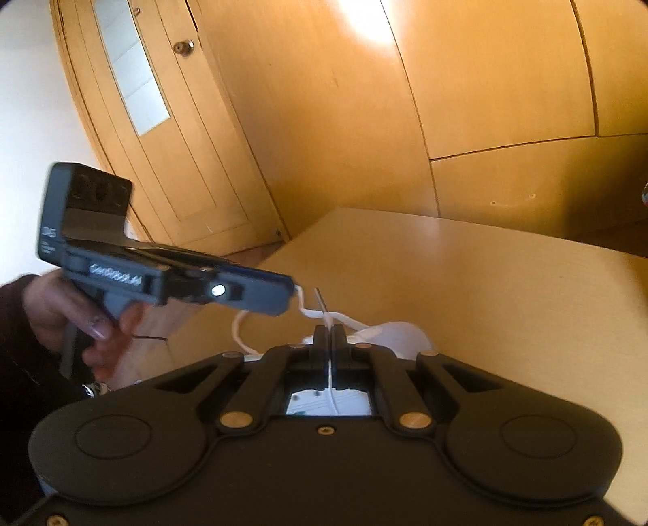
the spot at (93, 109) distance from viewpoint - 111.1 cm
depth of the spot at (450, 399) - 6.8 cm
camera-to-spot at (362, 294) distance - 40.7 cm
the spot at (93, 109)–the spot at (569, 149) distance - 206.2 cm
